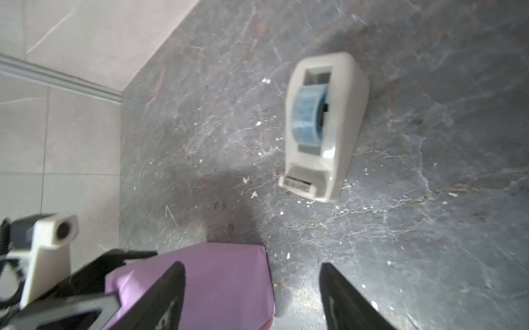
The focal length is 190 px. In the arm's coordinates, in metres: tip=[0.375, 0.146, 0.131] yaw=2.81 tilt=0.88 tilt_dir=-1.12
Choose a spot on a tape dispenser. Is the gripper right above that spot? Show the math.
Tape dispenser: at (343, 114)
Where the gripper would land: (329, 229)
Gap right in the image ≈ 0.030 m
Gap up in the image ≈ 0.091 m
Image right, in the arm's axes = (cos(yaw), sin(yaw)) = (cos(2.81), sin(2.81)) = (-0.946, 0.326)
Image up, in the arm's axes = (-sin(yaw), cos(yaw)) = (-0.326, -0.946)
Move = gap right × image right + gap up × image up = 0.030 × (-0.946, 0.326) + 0.091 × (-0.326, -0.946) = (-0.058, -0.076) m
New position = tip + move = (0.375, 0.146) + (-0.058, -0.076) = (0.317, 0.070) m
Length of the move = √((-0.058)² + (-0.076)²) = 0.096 m
Lined up (within 0.02 m)? 0.096 ≥ 0.02, so no
